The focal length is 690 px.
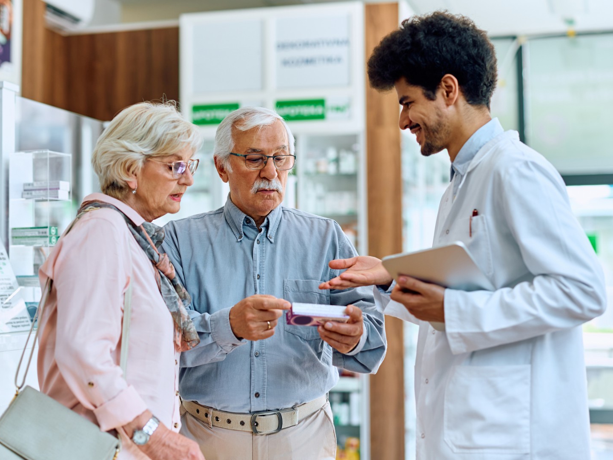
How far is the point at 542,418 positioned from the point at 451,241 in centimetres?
43

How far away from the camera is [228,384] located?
6.52 feet

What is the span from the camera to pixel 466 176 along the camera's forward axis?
1.60m

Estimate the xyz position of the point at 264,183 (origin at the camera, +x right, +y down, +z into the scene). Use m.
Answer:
(-0.13, -0.14, 2.10)

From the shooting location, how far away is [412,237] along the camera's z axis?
5528 millimetres

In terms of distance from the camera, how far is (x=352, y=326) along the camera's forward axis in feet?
6.02

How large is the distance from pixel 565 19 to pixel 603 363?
12.0 feet

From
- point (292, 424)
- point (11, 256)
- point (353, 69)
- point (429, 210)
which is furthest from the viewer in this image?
point (429, 210)

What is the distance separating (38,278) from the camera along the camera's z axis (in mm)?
2723

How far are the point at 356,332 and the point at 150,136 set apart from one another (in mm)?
739

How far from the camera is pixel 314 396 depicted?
2.07m

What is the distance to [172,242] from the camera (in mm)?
2143

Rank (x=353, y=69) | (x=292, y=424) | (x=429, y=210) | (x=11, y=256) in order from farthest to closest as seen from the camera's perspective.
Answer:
(x=429, y=210), (x=353, y=69), (x=11, y=256), (x=292, y=424)

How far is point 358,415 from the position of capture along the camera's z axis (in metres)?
5.19

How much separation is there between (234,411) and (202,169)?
3.85m

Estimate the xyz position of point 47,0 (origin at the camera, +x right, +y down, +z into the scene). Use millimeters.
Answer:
(-2063, -1830, 5402)

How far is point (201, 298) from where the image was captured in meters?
2.07

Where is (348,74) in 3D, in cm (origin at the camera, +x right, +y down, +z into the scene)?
(31, -116, 512)

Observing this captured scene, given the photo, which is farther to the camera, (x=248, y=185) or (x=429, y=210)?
(x=429, y=210)

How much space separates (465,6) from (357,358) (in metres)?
5.36

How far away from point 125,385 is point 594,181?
283 inches

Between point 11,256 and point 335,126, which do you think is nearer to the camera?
point 11,256

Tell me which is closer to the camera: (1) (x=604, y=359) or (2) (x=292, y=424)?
(2) (x=292, y=424)
